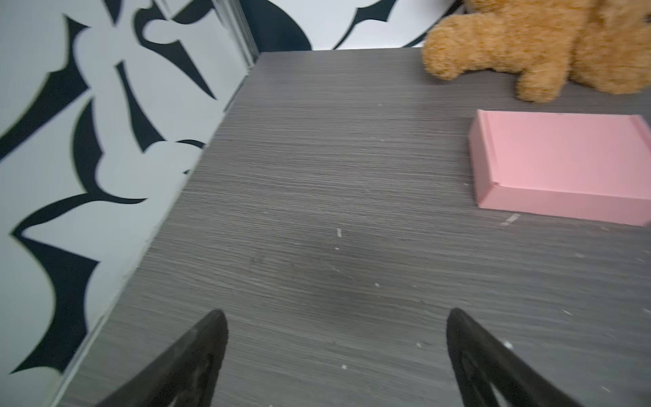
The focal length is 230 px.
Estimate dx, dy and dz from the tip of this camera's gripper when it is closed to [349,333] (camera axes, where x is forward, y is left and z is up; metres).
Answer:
(0.122, -0.015, -0.072)

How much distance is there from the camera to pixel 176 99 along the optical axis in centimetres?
39.5

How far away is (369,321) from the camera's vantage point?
21.8 centimetres

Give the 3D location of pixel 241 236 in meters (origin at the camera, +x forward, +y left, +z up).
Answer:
(0.286, 0.116, -0.049)

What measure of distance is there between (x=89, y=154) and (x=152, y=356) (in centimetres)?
24.6

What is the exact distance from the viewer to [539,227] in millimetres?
239

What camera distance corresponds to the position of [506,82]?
353 mm

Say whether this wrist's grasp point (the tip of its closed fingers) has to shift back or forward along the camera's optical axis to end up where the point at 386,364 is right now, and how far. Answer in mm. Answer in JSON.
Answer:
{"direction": "forward", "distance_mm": 106}

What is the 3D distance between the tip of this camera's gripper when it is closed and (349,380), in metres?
0.145

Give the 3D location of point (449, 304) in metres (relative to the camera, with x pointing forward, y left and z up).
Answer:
(0.216, -0.109, -0.098)

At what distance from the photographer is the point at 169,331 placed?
9.47 inches

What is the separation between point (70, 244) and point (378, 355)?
0.379 metres

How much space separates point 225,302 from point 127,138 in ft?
0.891

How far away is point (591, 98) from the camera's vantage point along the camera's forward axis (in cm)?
31.5

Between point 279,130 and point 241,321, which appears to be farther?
point 279,130

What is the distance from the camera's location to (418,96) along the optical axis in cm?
36.7

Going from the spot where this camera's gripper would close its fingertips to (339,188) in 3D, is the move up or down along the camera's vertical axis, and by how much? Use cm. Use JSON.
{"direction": "up", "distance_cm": 5.9}

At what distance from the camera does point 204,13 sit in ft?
1.429

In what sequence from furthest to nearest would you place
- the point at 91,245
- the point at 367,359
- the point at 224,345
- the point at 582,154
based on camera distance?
the point at 91,245
the point at 582,154
the point at 367,359
the point at 224,345

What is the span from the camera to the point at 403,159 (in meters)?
0.307

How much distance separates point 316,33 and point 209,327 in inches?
21.69

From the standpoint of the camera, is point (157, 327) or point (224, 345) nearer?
point (224, 345)

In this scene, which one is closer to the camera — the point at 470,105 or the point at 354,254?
the point at 354,254

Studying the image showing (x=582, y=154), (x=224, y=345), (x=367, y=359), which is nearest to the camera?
(x=224, y=345)

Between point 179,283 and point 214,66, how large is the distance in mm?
401

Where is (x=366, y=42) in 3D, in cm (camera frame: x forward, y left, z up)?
(48.5, -6.9, 30.1)

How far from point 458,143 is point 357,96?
0.580 ft
